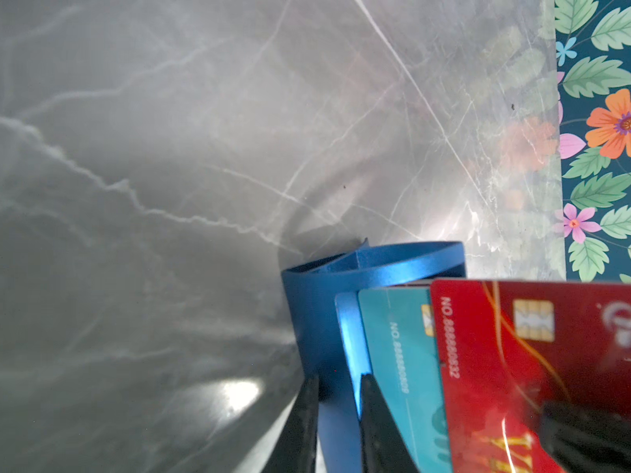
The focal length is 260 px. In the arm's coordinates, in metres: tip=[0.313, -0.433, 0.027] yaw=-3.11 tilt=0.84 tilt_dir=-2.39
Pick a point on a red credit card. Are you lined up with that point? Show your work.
Red credit card: at (559, 345)
Spot straight below the gripper: (340, 390)
Error right in the image ≈ 0.022 m
Error up in the image ≈ 0.024 m
Image right, in the arm's axes = (cos(yaw), sin(yaw)) = (cos(-3.11), sin(-3.11)) = (-1.000, -0.032)
Image up, in the arm's axes = (-sin(yaw), cos(yaw)) = (0.032, -1.000)
Move = error right × image right + error up × image up = 0.022 × (-1.000, -0.032) + 0.024 × (0.032, -1.000) = (-0.021, -0.025) m
Target = tip + move = (0.313, -0.433) + (-0.021, -0.025) = (0.292, -0.458) m
Distance to move = √((-0.021)² + (-0.025)²) = 0.033 m
Lined up (within 0.02 m)? 0.033 ≥ 0.02, so no
